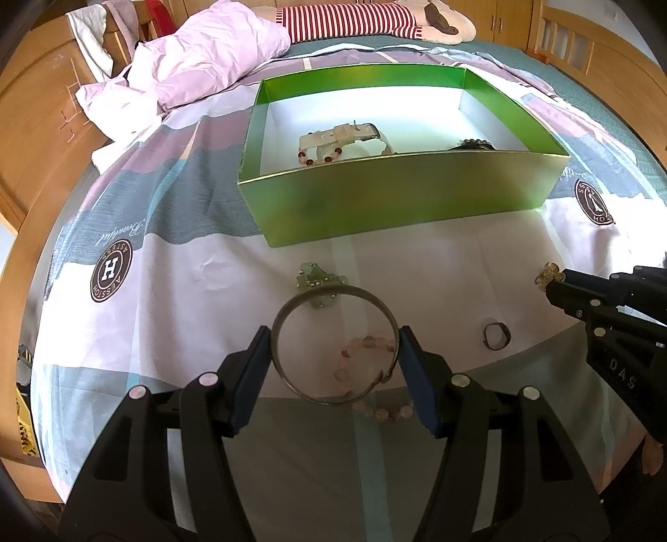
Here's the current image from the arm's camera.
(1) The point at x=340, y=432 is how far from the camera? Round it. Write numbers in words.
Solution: Five inches
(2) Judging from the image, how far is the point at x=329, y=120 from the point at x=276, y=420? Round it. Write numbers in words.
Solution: Thirteen inches
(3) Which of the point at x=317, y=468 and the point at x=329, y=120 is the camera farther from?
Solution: The point at x=329, y=120
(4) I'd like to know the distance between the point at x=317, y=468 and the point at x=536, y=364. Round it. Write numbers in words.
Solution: Six inches
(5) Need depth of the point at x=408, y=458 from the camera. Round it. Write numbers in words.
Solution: Five inches
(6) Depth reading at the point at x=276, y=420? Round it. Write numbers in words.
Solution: Five inches
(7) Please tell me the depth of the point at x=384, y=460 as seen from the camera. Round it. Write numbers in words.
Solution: Five inches
